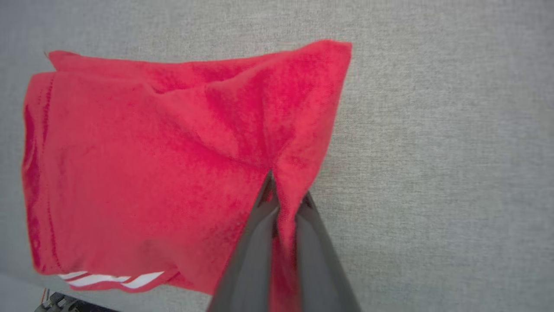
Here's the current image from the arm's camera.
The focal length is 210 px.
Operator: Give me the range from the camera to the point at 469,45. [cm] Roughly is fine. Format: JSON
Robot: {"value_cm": 13}
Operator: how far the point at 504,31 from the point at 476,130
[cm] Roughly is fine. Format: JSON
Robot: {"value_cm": 7}
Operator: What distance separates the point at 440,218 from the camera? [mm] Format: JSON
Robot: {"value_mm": 126}
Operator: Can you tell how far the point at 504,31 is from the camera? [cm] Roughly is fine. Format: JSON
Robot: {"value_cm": 13}
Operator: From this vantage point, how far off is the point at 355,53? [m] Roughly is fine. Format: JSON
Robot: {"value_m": 0.15}
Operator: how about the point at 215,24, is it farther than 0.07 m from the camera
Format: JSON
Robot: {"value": true}
